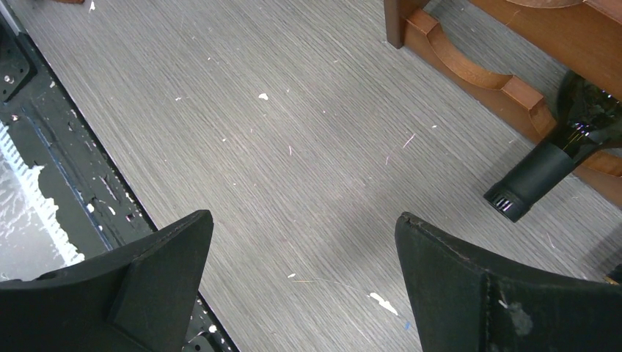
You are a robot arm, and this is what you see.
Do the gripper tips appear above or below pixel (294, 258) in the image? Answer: above
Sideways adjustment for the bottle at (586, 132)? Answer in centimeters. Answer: 18.8 centimeters right
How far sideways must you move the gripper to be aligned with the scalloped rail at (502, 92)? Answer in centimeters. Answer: 14.8 centimeters right
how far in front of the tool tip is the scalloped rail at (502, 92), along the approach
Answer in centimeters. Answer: 11.7 centimeters
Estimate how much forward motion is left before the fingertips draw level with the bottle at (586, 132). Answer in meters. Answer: 0.075 meters
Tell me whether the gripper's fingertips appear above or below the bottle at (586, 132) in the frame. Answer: below
